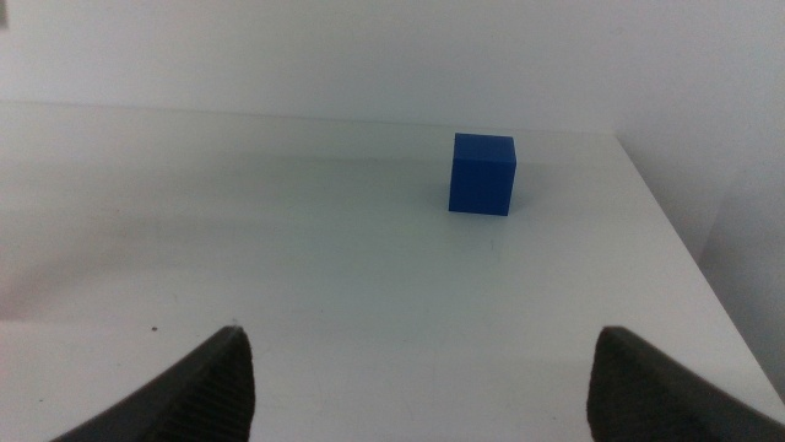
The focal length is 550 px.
Input: Verify: TCP axis passes within 2 in of the blue cube at 483,155. True or false?
Output: false
Input: Along the approach vector, what's the offset from the TCP to the blue cube at 483,155? In inches, please. Round it.
Output: 13 in
